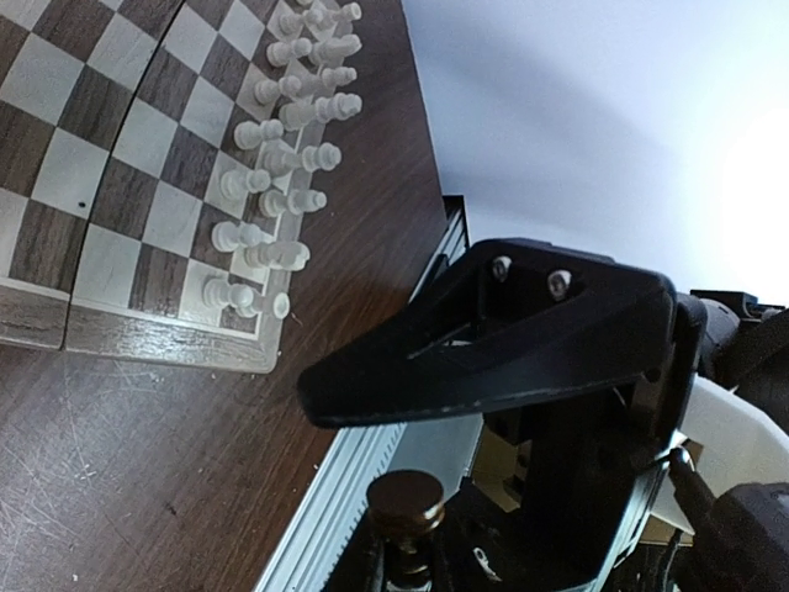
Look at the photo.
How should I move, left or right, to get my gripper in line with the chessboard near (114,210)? Going by the photo, left.
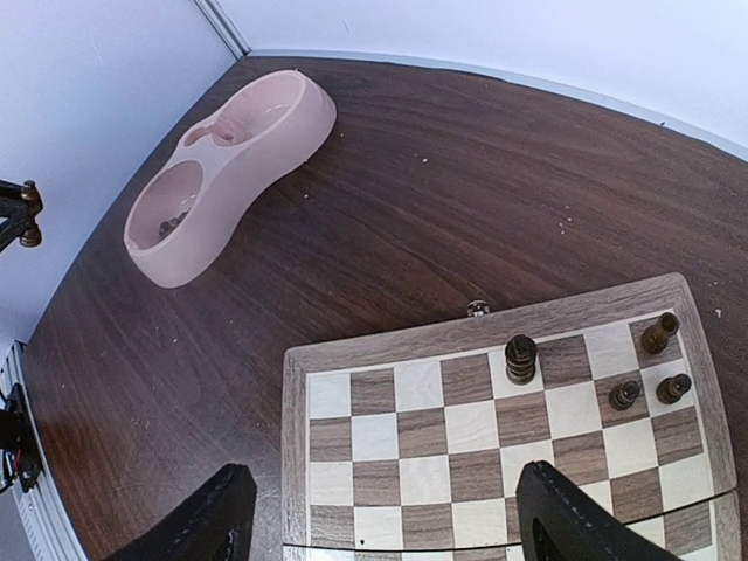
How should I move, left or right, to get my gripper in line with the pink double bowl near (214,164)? Going by the photo, left.
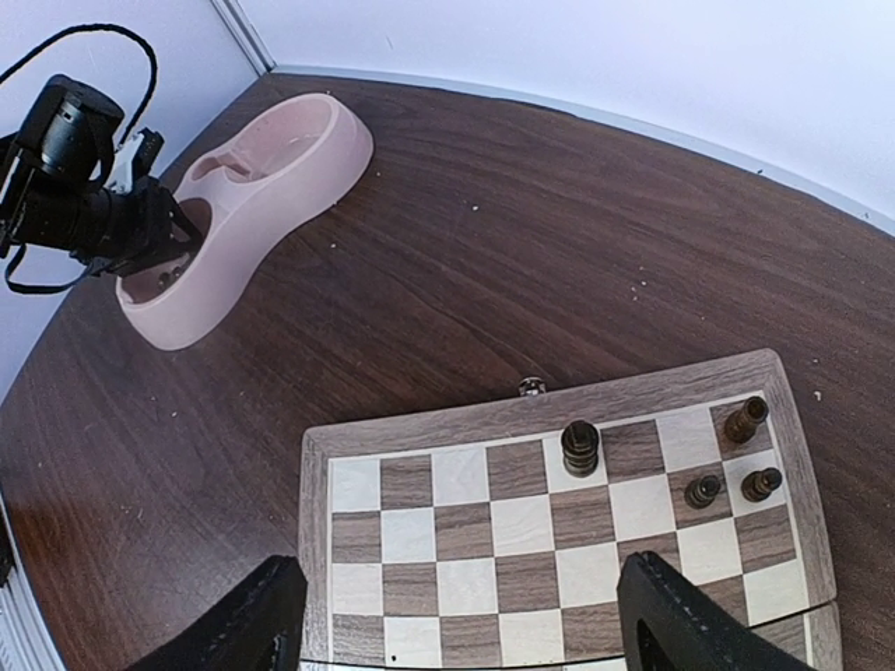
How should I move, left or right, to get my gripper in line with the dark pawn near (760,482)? Going by the photo, right.
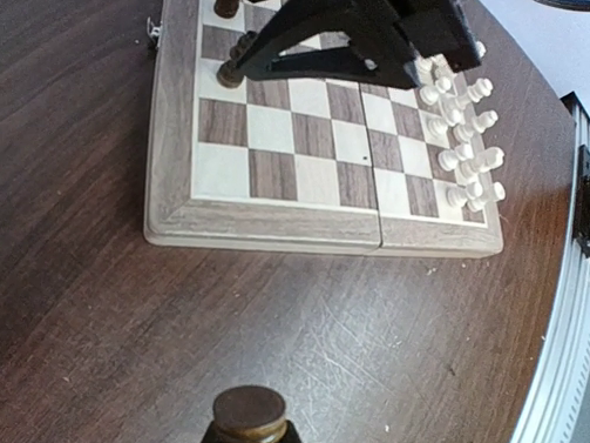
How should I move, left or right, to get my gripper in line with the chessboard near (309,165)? Going by the photo, right.
